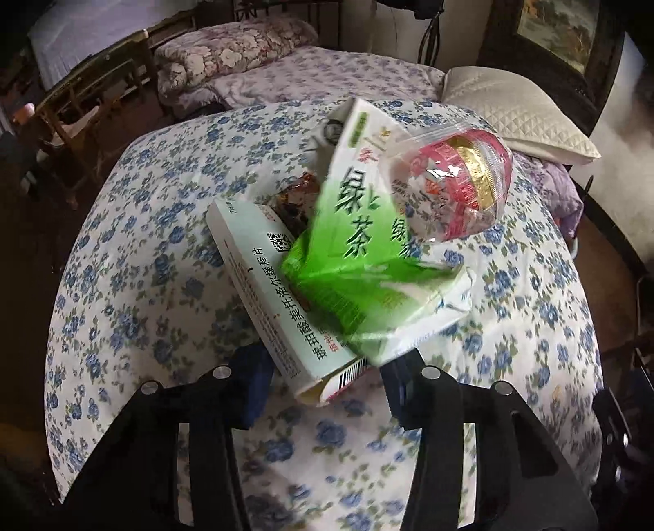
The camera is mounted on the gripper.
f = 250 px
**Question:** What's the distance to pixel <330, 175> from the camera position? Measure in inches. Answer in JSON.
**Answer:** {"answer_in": 3.5}

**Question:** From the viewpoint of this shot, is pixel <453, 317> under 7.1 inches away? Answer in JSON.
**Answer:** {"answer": true}

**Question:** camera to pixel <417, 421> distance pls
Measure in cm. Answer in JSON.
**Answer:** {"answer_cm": 6.6}

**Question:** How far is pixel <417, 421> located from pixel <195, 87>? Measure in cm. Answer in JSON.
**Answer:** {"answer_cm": 120.5}

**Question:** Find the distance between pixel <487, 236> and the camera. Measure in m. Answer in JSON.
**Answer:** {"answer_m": 0.156}

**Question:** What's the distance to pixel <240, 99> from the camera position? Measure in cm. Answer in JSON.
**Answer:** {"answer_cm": 65.7}

